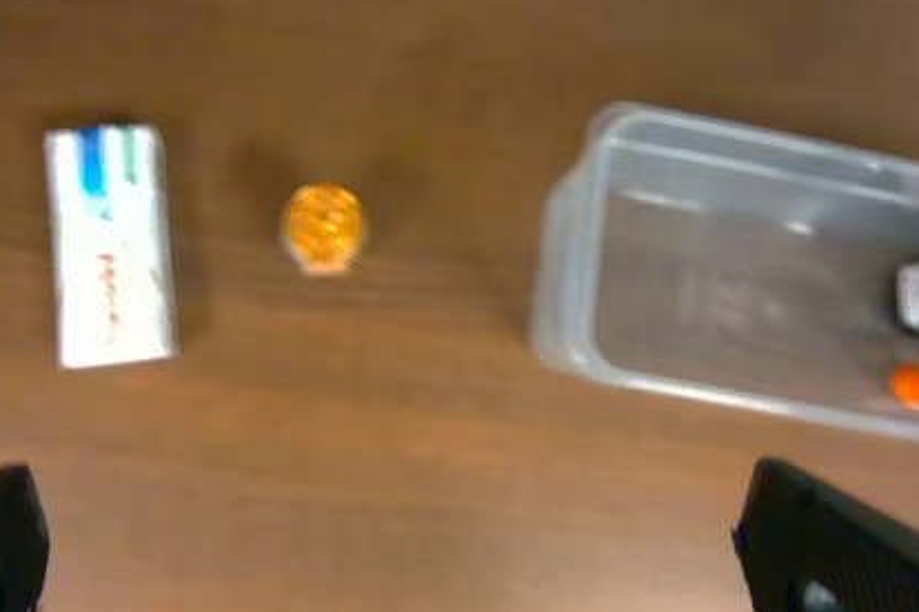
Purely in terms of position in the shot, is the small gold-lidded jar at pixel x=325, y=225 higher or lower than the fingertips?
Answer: The small gold-lidded jar at pixel x=325, y=225 is higher in the shot.
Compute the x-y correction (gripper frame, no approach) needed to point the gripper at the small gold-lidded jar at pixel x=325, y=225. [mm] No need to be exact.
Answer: The sideways and vertical offset from the gripper's axis to the small gold-lidded jar at pixel x=325, y=225 is 38 mm left and 77 mm down.
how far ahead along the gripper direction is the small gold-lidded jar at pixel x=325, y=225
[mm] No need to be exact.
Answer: 257 mm.
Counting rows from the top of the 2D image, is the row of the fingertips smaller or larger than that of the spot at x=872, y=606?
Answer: The row number is smaller for the fingertips.
